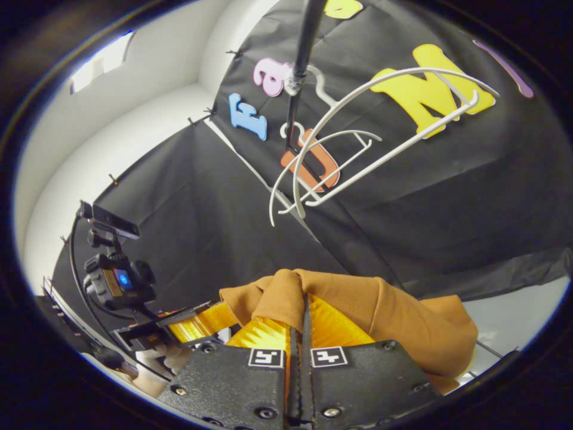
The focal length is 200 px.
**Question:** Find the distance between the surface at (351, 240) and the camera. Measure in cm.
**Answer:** Roughly 101.7 centimeters

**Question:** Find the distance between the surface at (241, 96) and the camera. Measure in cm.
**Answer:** Roughly 84.0 centimeters

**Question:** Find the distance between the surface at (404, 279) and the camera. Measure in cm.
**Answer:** Roughly 97.5 centimeters

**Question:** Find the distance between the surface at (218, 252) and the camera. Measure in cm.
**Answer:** Roughly 106.4 centimeters

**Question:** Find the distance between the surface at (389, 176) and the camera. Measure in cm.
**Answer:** Roughly 64.4 centimeters

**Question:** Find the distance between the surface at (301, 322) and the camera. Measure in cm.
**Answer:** Roughly 10.2 centimeters

